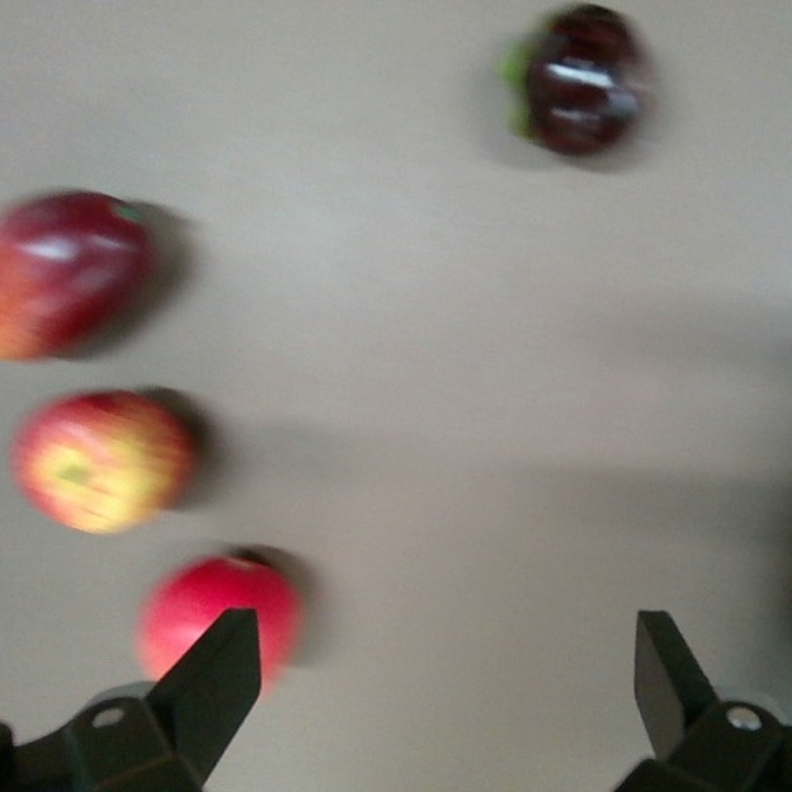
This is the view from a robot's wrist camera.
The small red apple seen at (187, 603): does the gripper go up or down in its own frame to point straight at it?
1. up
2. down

2. down

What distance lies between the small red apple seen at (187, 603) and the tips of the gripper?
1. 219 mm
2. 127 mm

1. 219 mm

